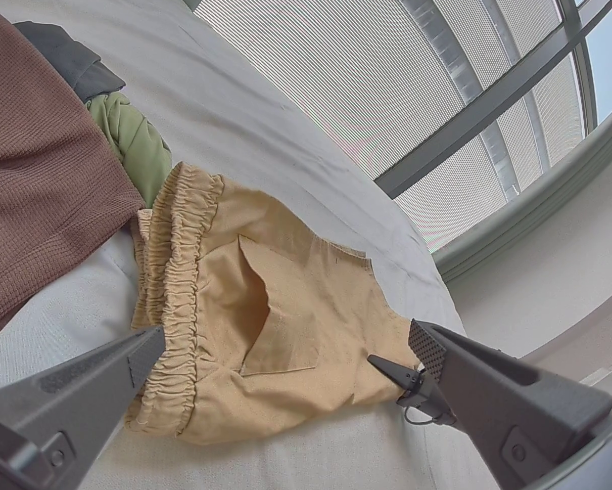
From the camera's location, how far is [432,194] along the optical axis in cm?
151.5

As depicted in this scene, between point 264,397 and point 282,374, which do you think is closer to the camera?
point 264,397

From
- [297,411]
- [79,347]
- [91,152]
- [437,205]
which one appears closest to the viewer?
[79,347]

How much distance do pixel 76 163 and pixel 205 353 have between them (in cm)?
15.6

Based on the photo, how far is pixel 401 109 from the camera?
120.8 centimetres

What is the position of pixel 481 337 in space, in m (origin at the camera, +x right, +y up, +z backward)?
(1.265, -0.705, -1.702)

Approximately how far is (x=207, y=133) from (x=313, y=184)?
0.287m

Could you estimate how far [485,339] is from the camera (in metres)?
1.683

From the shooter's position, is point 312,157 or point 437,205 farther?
point 437,205

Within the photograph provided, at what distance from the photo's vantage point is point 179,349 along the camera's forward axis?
0.126 metres

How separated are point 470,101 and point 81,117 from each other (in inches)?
66.51

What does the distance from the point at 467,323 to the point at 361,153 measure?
58.60 inches

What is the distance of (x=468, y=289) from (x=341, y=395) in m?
2.042

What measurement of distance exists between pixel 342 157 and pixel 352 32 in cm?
57.0

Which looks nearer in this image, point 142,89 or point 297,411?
point 297,411

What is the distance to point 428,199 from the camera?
154.4cm

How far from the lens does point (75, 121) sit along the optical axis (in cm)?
13.7

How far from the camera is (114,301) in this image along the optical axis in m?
0.139

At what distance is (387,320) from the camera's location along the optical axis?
18.57 inches

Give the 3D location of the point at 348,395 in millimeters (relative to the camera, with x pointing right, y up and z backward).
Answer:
(45, -157, -259)

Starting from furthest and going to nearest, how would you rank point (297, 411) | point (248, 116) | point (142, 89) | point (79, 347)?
point (248, 116) > point (142, 89) > point (297, 411) > point (79, 347)

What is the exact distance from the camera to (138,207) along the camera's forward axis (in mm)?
176

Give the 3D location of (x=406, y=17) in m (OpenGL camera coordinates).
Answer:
(0.479, 0.984, -0.861)
